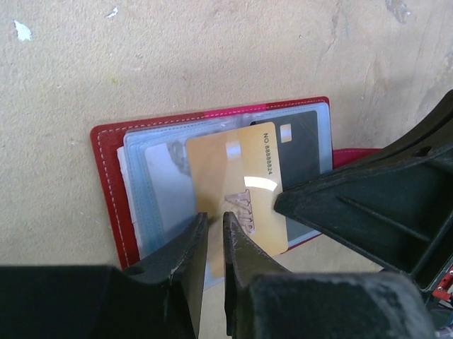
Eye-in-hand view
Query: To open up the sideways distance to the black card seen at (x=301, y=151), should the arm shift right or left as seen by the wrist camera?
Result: left
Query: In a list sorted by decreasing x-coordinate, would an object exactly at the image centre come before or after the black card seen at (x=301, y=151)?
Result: after
